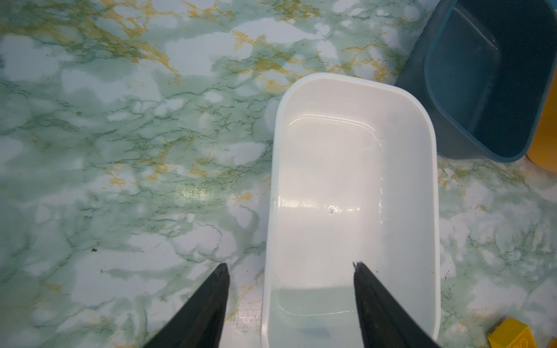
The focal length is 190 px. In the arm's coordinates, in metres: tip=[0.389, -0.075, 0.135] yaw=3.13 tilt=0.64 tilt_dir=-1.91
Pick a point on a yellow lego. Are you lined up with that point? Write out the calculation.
Yellow lego: pixel (511, 335)
Spot straight below the gripper: (270, 243)
Gap right in the picture: about 0.318 m
Gap up in the picture: about -0.136 m
Picture right, in the arm's axes = (cos(yaw), sin(yaw)) = (cos(3.13), sin(3.13)) = (-1.000, 0.012)
Picture up, in the arm's axes = (-sin(yaw), cos(yaw)) = (-0.012, -1.000)
Move = gap right * picture right + gap up * picture up = 0.318 * (-1.000, 0.012) + (-0.136) * (-0.012, -1.000) = (-0.316, 0.140) m
Goal = tip + move = (0.389, -0.075) + (-0.316, 0.140) = (0.073, 0.065) m
Length of the move = sqrt((-0.316)^2 + 0.140^2) = 0.346 m
Lined up (within 0.02 m)? 0.346 >= 0.02, so no
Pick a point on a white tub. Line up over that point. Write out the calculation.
White tub: pixel (354, 203)
Spot straight below the gripper: (270, 243)
Gap right in the picture: about 0.112 m
Gap up in the picture: about 0.023 m
Picture right, in the arm's axes = (cos(yaw), sin(yaw)) = (cos(3.13), sin(3.13)) = (-1.000, 0.012)
Picture up, in the arm's axes = (-sin(yaw), cos(yaw)) = (-0.012, -1.000)
Move = gap right * picture right + gap up * picture up = 0.112 * (-1.000, 0.012) + 0.023 * (-0.012, -1.000) = (-0.112, -0.022) m
Goal = tip + move = (0.389, -0.075) + (-0.112, -0.022) = (0.277, -0.097) m
Length of the move = sqrt((-0.112)^2 + (-0.022)^2) = 0.114 m
Lined up to begin with (within 0.02 m)? 0.114 >= 0.02, so no
